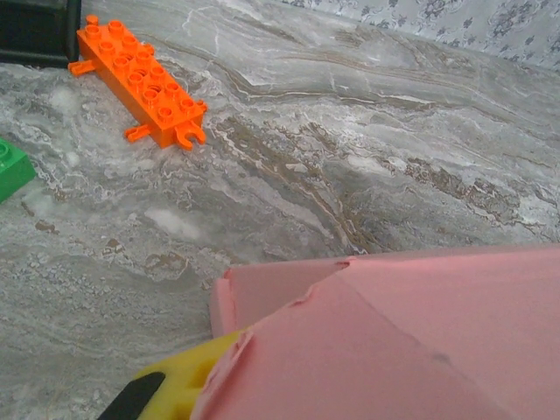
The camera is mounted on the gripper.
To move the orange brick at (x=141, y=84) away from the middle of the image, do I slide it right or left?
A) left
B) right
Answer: A) left
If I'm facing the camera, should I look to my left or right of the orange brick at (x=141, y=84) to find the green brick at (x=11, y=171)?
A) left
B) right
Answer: B) right
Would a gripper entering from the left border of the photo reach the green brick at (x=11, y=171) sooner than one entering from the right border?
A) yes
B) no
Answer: A) yes
